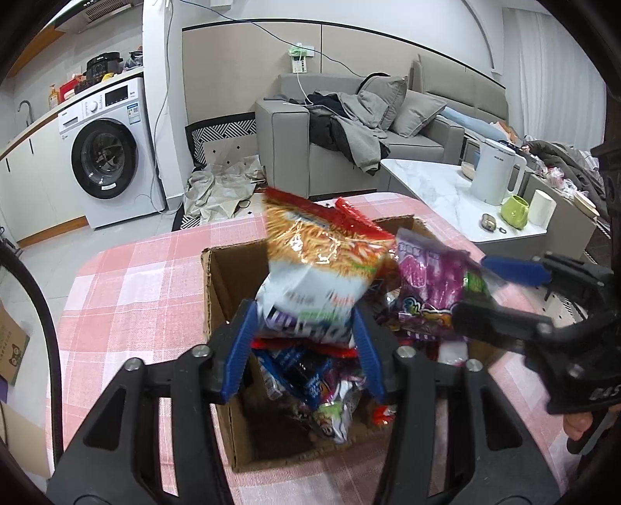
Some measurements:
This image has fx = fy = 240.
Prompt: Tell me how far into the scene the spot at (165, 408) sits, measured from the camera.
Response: 20.1 cm.

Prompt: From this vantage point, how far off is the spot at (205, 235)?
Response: 46.6 cm.

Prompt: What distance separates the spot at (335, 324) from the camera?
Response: 12.3 cm.

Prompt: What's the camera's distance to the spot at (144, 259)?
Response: 40.3 cm.

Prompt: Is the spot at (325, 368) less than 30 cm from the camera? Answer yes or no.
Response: Yes.

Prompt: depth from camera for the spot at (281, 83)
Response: 199.2 cm.

